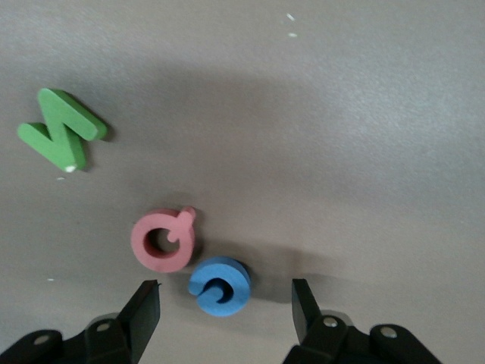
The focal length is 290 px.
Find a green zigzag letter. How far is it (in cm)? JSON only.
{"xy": [59, 138], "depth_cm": 14.0}
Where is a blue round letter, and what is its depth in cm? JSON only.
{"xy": [220, 283], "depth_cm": 15.5}
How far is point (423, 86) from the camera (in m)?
0.129
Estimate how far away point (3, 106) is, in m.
0.146
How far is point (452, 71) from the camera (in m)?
0.127
